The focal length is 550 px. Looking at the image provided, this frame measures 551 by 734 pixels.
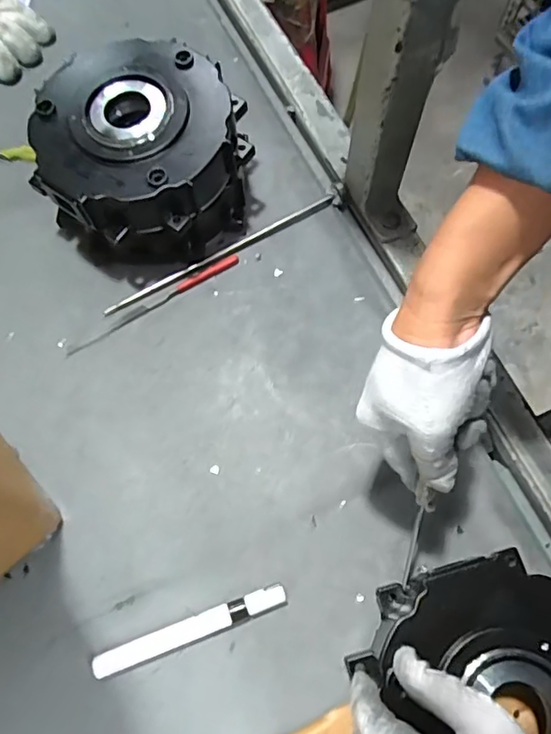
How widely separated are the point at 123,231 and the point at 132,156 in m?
0.061

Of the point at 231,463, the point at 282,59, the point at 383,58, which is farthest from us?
the point at 282,59

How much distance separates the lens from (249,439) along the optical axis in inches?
17.93

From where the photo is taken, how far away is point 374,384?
0.313 meters

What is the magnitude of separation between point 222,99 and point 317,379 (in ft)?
0.821

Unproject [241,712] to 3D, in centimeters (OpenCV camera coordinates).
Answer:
(-2.4, 24.3, 38.5)

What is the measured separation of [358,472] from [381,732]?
0.182m

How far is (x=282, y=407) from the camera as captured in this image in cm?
46.6

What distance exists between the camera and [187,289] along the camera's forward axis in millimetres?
502

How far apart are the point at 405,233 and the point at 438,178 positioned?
1021mm

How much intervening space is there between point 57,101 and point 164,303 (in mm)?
192

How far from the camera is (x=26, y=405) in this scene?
46.7 cm

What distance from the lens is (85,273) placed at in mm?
514

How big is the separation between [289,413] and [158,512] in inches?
5.20

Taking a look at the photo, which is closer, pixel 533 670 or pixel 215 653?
pixel 533 670

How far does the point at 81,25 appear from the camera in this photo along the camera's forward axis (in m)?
0.617

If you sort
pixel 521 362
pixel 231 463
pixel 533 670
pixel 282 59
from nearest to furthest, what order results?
1. pixel 533 670
2. pixel 231 463
3. pixel 282 59
4. pixel 521 362

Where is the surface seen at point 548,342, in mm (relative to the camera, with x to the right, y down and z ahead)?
(648, -58, 1301)

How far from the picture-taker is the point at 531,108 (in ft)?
0.800

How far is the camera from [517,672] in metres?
0.336

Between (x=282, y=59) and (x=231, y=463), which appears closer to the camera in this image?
(x=231, y=463)

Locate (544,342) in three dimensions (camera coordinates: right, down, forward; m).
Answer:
(0.640, -0.058, 1.305)

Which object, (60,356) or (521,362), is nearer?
(60,356)
